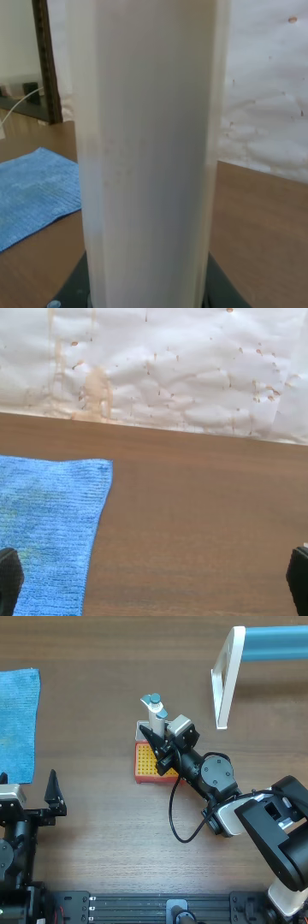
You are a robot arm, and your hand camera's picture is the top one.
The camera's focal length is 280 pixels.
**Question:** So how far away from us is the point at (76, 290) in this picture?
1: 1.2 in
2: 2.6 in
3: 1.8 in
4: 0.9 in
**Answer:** 2

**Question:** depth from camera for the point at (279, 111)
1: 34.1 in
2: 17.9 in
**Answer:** 2

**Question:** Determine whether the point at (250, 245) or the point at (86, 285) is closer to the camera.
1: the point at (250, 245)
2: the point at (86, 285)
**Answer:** 2

